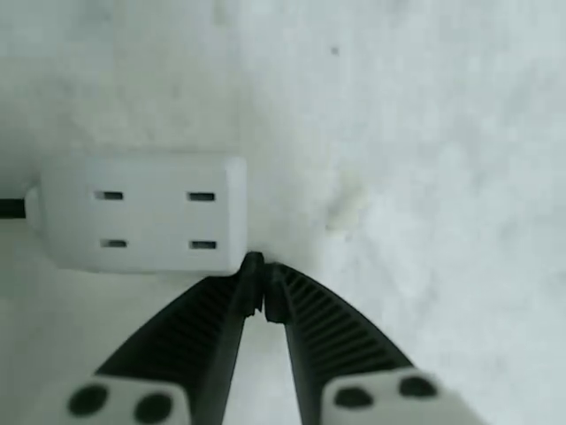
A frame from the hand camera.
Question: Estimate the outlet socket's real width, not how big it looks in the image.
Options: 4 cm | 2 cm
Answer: 4 cm

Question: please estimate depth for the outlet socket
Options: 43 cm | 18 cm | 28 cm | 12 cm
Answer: 12 cm

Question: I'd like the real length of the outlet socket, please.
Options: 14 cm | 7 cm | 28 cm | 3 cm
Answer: 7 cm

